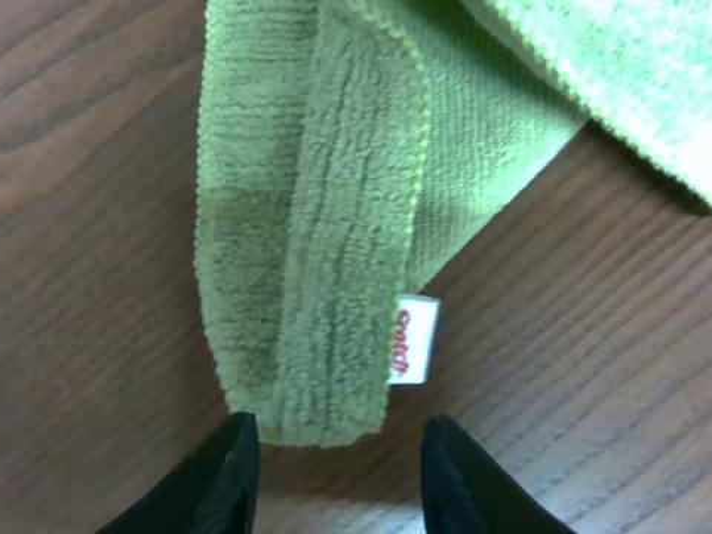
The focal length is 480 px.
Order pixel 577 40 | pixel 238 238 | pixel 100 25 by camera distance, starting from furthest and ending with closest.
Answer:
1. pixel 100 25
2. pixel 238 238
3. pixel 577 40

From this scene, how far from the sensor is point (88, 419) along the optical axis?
12.3 centimetres

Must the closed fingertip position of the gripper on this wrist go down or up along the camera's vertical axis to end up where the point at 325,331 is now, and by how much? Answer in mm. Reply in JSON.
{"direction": "up", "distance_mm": 22}

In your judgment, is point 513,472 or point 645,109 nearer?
point 645,109

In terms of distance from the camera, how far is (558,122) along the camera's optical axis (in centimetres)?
11.2

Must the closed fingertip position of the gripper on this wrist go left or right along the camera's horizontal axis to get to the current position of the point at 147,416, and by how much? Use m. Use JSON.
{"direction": "left", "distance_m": 0.049}

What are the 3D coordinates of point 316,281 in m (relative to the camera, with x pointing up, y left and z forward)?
(-0.003, 0.008, 0.092)

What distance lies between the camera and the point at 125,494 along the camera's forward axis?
121 millimetres

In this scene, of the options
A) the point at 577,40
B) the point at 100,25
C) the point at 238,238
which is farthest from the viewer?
the point at 100,25

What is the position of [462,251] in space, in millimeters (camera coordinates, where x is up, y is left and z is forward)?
(4, -27, 125)

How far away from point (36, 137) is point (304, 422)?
0.112 metres

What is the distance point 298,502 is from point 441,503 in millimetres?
51

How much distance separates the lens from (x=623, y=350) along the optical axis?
121mm

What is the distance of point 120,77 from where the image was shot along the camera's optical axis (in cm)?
13.3

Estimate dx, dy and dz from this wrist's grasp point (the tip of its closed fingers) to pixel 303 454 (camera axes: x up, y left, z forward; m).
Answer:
(-0.013, 0.008, 0.025)

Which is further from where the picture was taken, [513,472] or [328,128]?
[513,472]

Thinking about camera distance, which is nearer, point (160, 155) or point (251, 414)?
point (251, 414)

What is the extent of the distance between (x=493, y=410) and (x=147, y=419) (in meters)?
0.088

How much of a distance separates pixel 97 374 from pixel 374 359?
0.080 metres

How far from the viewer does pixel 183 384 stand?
123mm

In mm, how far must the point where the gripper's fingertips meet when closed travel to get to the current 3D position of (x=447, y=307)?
46

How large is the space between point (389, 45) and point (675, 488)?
4.74 inches

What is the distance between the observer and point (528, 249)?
0.408 ft

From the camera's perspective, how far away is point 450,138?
109 mm

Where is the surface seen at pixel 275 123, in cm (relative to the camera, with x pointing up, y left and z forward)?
(3.4, 1.9, 11.3)

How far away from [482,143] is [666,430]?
0.082 m

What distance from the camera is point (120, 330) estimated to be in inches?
4.94
